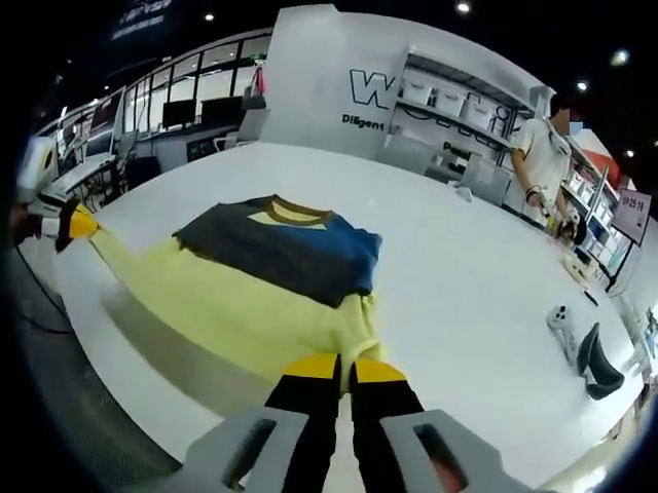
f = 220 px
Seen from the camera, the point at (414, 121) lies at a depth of 85.0 in.
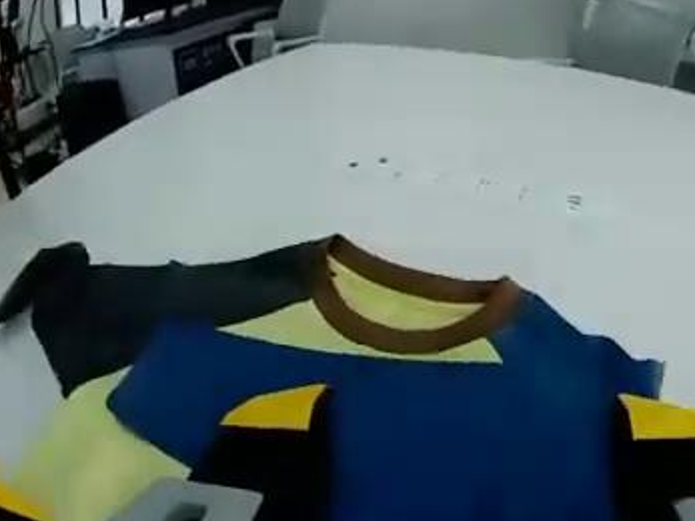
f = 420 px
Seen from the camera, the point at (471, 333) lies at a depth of 9.7 in.
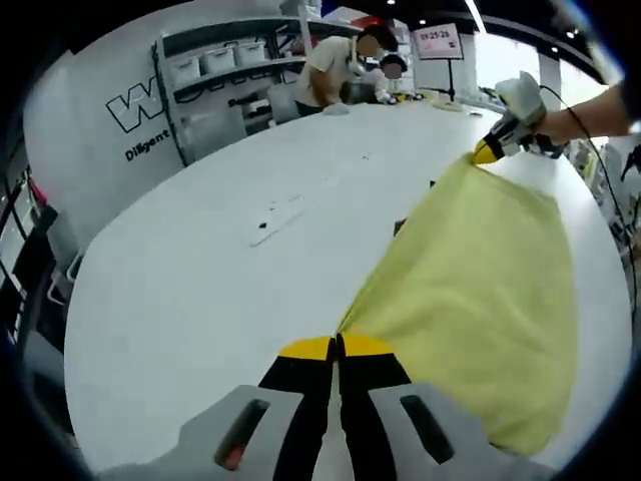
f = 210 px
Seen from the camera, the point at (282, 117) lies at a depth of 68.5 in.
